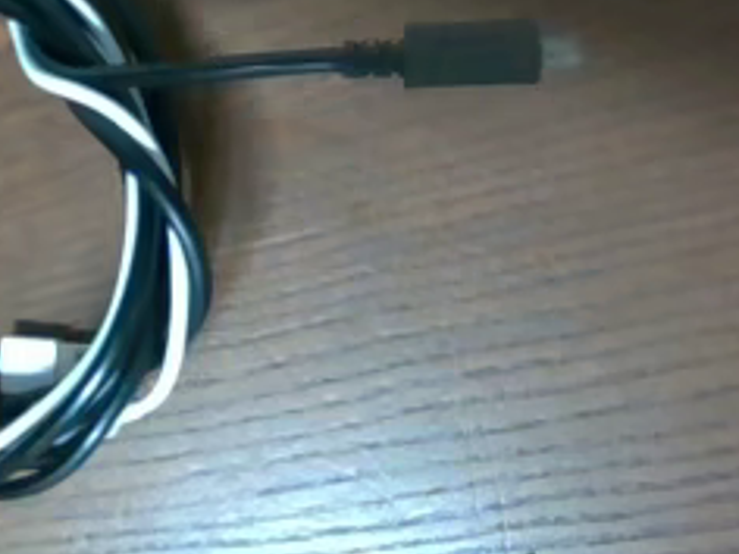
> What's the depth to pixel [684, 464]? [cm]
20.7
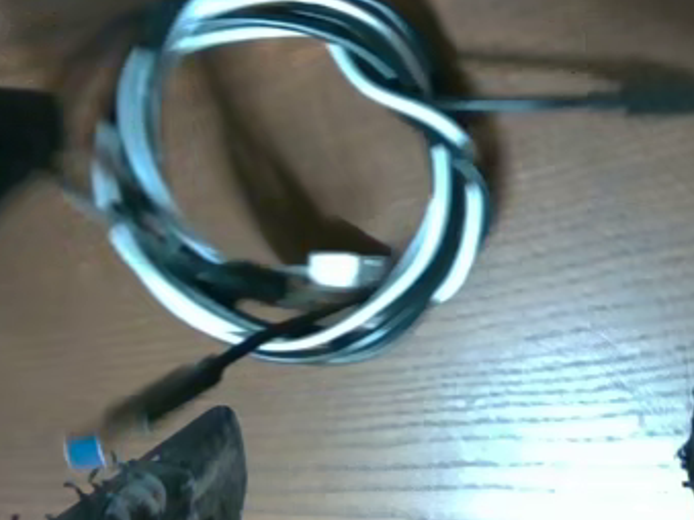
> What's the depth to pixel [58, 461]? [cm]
32.6
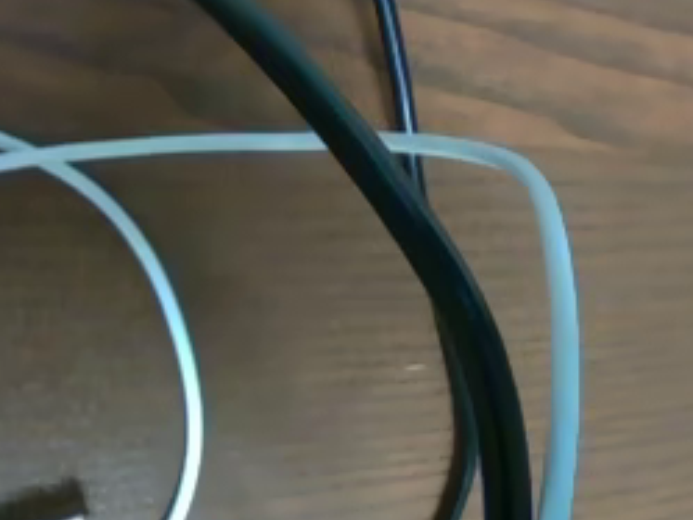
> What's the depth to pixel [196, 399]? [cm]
19.3
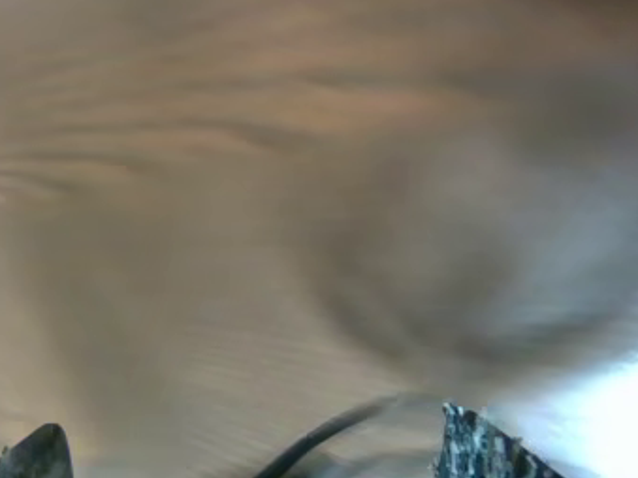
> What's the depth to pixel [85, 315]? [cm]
36.7
